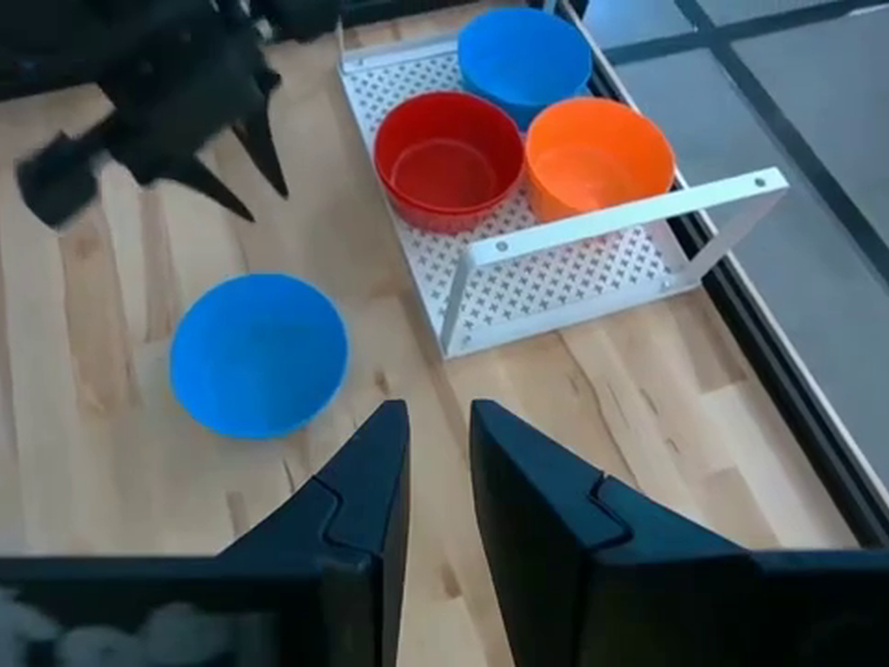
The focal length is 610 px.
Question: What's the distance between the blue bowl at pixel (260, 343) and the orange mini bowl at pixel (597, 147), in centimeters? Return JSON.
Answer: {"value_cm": 33.1}

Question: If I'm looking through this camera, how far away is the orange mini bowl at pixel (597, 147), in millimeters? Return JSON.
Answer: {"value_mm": 522}

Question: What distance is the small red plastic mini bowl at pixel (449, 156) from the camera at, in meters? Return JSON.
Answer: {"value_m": 0.521}

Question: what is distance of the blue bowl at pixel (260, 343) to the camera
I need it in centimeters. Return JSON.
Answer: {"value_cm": 45.6}

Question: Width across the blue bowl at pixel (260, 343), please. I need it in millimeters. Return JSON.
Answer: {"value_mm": 119}

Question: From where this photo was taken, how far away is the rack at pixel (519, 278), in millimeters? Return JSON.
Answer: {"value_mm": 486}

